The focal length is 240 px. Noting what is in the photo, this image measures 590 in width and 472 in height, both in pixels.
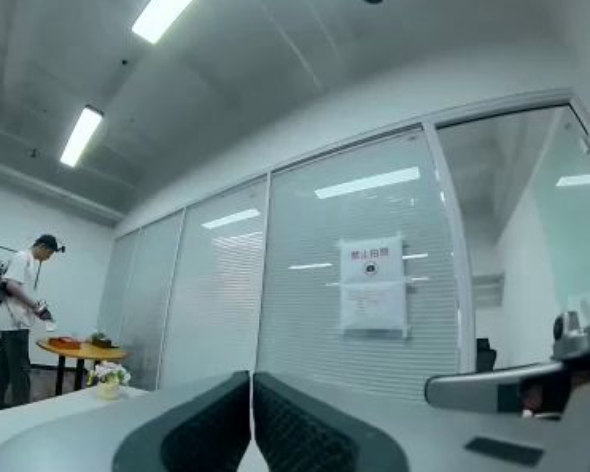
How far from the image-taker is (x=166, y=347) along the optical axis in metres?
1.942

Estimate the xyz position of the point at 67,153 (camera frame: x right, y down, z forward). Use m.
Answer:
(-2.771, -1.111, 2.126)

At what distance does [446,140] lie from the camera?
1334 mm

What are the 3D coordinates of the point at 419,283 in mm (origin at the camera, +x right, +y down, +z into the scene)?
(610, 224, 1130)

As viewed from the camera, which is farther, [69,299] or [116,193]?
[116,193]

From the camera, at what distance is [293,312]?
1404 mm

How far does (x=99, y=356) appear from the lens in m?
1.769

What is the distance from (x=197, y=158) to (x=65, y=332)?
3.709 metres

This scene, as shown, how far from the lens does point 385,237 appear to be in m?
1.281

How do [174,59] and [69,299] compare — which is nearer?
[174,59]

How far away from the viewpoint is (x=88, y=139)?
197.9 centimetres

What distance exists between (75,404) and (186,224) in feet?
6.376

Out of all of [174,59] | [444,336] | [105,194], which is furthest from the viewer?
[105,194]

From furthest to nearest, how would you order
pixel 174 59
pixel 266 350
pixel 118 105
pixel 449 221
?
pixel 118 105
pixel 174 59
pixel 266 350
pixel 449 221

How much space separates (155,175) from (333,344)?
11.883 feet

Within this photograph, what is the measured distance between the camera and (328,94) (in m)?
1.884

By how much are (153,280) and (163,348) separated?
0.844m

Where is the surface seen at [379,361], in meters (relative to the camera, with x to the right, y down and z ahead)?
(0.427, 0.602, 1.082)

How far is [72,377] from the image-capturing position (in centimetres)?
243.2

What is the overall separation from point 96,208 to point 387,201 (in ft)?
14.237

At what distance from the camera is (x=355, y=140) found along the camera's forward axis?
155.5 cm

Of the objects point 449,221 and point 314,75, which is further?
point 314,75

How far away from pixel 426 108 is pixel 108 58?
325.6 centimetres
